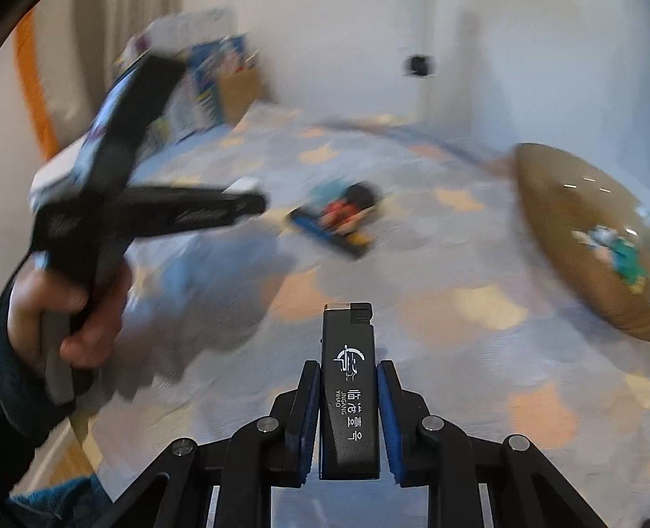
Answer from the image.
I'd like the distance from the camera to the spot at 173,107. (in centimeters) 48 centimeters
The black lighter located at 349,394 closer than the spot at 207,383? Yes
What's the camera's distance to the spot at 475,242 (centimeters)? 23 centimeters
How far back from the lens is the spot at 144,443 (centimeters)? 12 centimeters
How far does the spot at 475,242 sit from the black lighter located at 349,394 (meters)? 0.19 meters
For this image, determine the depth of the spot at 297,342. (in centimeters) 17 centimeters
